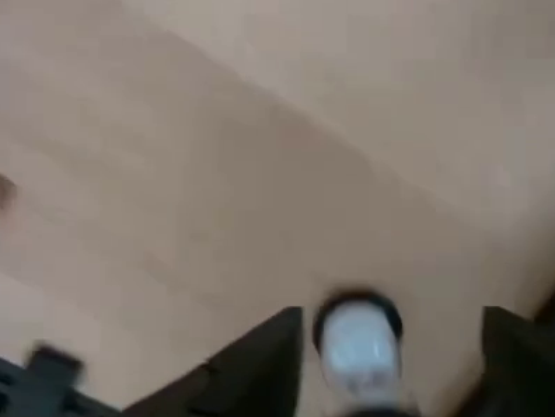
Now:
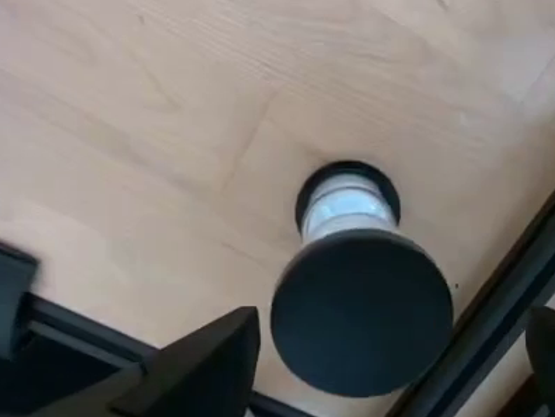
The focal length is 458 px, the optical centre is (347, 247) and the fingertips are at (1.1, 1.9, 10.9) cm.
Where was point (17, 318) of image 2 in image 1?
[62, 406]
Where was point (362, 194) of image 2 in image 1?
[372, 325]
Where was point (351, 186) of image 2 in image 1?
[361, 316]
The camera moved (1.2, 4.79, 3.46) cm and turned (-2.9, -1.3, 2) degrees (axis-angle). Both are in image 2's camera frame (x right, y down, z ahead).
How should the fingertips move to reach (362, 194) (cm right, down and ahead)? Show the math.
Same point in image 1: (372, 325)
Lens distortion: small
With the camera's turn undone = (372, 325) rotated by (2.9, 1.3, -2) degrees = (385, 300)
Shift in y = 300 − 194 = 106 px
Pixels from centre = 300 − 247 = 53 px
Depth = (focal length × move down − pixels from centre × move ahead) ÷ shift = (458 × 4.79 − 53 × 3.46) ÷ 106 = (2193.82 − 183.38) ÷ 106 = 2010.44 ÷ 106 = 19.0 cm
Right of the camera = (x − centre x) × depth ÷ focal length = (362 − 347) × 19.0 ÷ 458 = 0.6 cm
Down from the camera = (y − centre y) × depth ÷ focal length = (194 − 247) × 19.0 ÷ 458 = -2.2 cm
Offset = (right, down, depth) − fingertips = (0.6, -2.2, 19.0) − (1.1, 1.9, 10.9) = (-0.5, -4.1, 8.1) cm
Would closing now pinch that exact spot? no
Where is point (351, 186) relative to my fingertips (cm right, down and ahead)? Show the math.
Same point in image 1: (361, 316)
Lens distortion: small
With the camera's turn undone = (361, 316) rotated by (2.9, 1.3, -2) degrees = (373, 292)
Shift in y = 292 − 186 = 106 px
Pixels from centre = 292 − 247 = 45 px
Depth = (focal length × move down − pixels from centre × move ahead) ÷ shift = (458 × 4.79 − 45 × 3.46) ÷ 106 = (2193.82 − 155.7) ÷ 106 = 2038.12 ÷ 106 = 19.2 cm
Right of the camera = (x − centre x) × depth ÷ focal length = (351 − 347) × 19.2 ÷ 458 = 0.2 cm
Down from the camera = (y − centre y) × depth ÷ focal length = (186 − 247) × 19.2 ÷ 458 = -2.6 cm
Offset = (right, down, depth) − fingertips = (0.2, -2.6, 19.2) − (1.1, 1.9, 10.9) = (-0.9, -4.5, 8.3) cm
Would closing now pinch that exact spot? no
